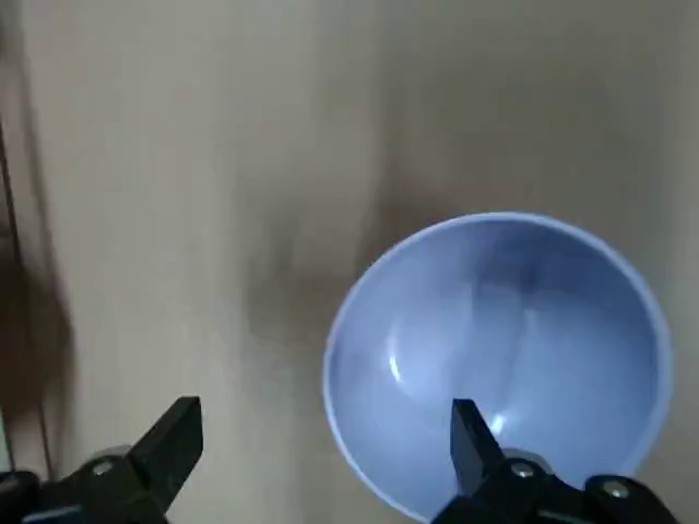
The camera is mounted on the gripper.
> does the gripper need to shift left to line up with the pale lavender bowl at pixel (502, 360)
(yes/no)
No.
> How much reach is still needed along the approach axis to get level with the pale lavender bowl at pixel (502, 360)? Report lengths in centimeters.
6.3 centimeters.
